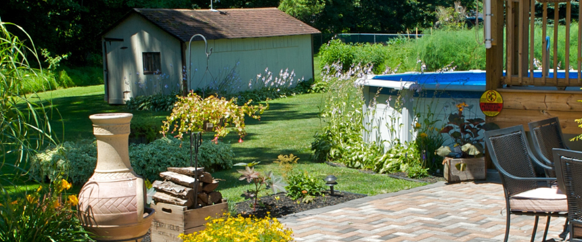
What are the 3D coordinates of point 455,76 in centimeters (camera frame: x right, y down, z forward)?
(328, -90, 1237)

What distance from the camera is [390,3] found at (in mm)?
41679

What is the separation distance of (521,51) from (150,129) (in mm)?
5097

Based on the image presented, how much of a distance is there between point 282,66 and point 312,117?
6335mm

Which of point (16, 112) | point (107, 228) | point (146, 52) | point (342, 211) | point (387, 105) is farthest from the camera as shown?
point (146, 52)

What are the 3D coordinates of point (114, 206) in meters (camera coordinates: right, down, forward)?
(-1.19, 0.58, 4.32)

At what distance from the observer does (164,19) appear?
18.3 meters

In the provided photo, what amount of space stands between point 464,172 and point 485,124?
0.63 meters

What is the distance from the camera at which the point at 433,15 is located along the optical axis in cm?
4207

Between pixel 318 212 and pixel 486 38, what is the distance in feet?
9.09

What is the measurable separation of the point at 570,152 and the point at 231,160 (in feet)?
19.3

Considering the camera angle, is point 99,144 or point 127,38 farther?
point 127,38

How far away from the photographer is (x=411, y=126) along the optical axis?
320 inches

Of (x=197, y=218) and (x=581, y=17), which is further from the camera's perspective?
(x=581, y=17)

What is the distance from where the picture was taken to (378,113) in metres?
8.55

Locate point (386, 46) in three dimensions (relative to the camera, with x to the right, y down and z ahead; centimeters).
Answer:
(400, -312, 2599)

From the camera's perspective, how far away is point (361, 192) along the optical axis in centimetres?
675

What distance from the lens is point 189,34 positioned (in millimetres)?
17807

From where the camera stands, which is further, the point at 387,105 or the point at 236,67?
the point at 236,67

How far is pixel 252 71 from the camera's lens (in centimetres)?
1939

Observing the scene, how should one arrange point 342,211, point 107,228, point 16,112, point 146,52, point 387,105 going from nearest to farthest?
point 16,112
point 107,228
point 342,211
point 387,105
point 146,52

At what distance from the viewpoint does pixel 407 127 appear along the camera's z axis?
8148 millimetres

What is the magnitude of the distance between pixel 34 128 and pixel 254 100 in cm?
1447
